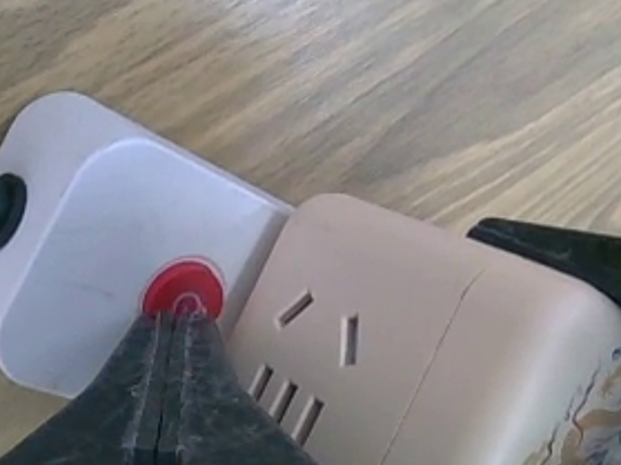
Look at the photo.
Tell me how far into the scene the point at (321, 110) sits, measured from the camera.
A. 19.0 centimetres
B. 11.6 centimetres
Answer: A
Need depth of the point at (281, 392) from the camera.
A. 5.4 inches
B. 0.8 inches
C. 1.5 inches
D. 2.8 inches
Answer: A
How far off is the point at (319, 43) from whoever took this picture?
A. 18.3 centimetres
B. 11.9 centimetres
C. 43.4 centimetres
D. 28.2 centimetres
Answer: A
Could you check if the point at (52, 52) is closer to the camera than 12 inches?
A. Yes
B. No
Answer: A
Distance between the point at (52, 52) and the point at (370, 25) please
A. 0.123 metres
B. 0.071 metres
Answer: B
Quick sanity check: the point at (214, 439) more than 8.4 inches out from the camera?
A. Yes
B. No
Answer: B
